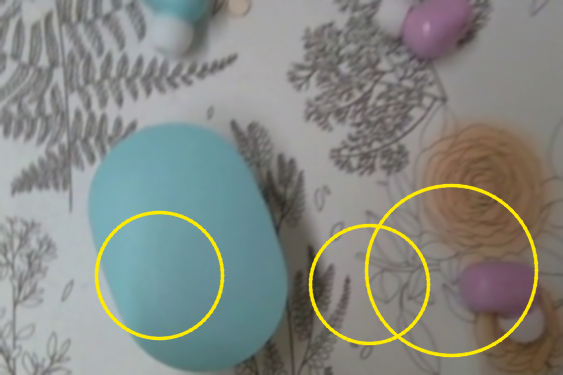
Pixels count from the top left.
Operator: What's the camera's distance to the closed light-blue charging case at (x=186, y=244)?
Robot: 12.3 centimetres
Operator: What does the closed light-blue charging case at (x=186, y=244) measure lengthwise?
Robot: 5.9 centimetres
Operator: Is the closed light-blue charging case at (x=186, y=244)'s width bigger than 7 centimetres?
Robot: No
